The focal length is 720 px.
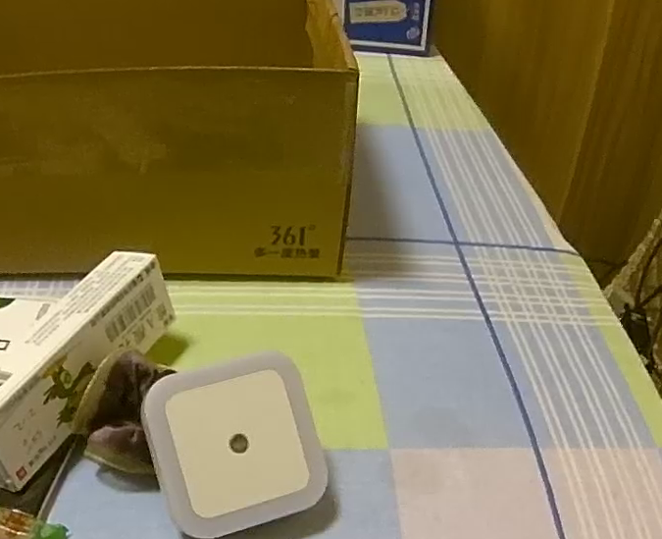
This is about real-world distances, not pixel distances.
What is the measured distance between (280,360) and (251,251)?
135 mm

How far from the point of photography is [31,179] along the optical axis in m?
0.368

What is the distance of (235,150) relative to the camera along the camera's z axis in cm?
37.4

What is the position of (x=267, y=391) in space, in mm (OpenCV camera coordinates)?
(-24, 47, 282)

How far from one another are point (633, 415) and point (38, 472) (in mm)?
298

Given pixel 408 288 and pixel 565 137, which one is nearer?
pixel 408 288

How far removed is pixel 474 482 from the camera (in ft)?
1.043

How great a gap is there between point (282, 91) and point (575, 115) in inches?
27.85

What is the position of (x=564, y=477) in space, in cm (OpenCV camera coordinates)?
(11.3, 9.3, 32.6)

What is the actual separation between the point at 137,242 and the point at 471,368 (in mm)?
194

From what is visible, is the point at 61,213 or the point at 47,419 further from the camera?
the point at 61,213

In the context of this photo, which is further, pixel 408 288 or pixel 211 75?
pixel 408 288

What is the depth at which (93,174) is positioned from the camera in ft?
1.220

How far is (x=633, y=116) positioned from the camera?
968mm

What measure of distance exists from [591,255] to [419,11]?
53.3cm

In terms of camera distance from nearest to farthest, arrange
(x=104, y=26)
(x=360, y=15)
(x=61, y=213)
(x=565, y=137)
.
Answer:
(x=61, y=213)
(x=104, y=26)
(x=360, y=15)
(x=565, y=137)

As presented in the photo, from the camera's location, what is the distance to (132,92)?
0.348 metres

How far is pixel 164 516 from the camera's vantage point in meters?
0.282

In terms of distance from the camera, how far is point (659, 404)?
1.236 ft

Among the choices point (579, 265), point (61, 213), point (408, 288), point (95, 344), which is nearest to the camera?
point (95, 344)

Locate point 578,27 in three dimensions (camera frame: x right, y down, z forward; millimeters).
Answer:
(326, -315, 879)

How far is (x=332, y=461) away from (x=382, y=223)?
0.679ft

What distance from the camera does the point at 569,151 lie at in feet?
3.238
